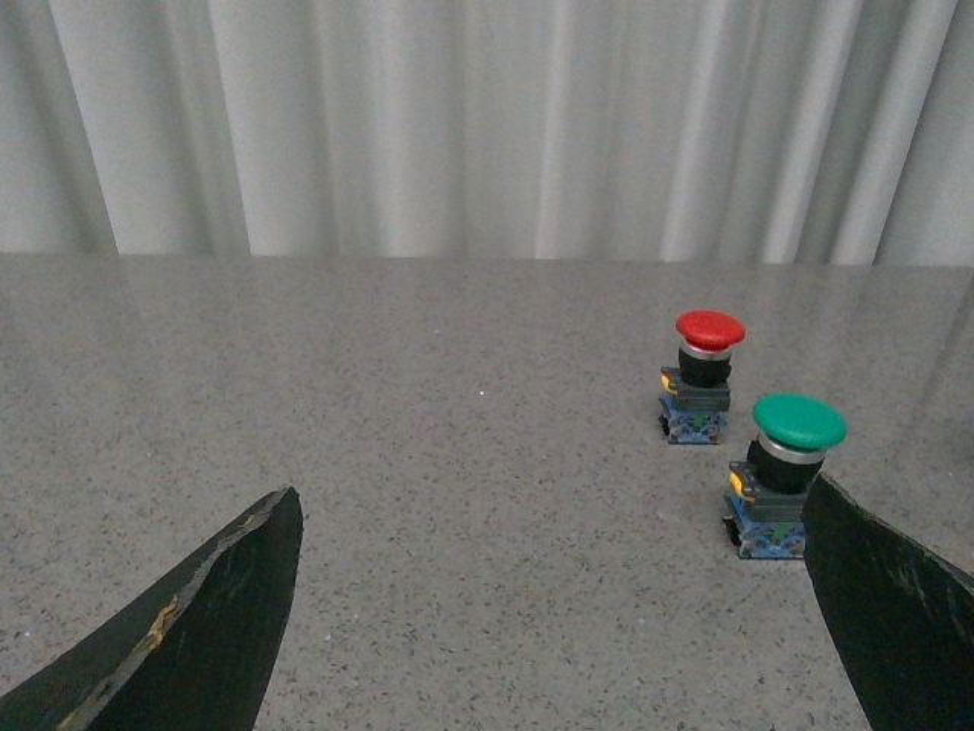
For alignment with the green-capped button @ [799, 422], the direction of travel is right.
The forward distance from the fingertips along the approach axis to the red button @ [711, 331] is 9.1 inches.
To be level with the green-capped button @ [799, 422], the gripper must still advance 5.6 inches.
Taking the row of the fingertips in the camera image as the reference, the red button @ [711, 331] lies above it.
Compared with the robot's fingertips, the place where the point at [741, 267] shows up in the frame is higher.
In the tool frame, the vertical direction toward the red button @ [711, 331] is down.
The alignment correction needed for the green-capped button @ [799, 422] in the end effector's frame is 5.1 inches to the right and 3.2 inches down.
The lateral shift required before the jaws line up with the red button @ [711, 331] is 4.7 inches to the right.
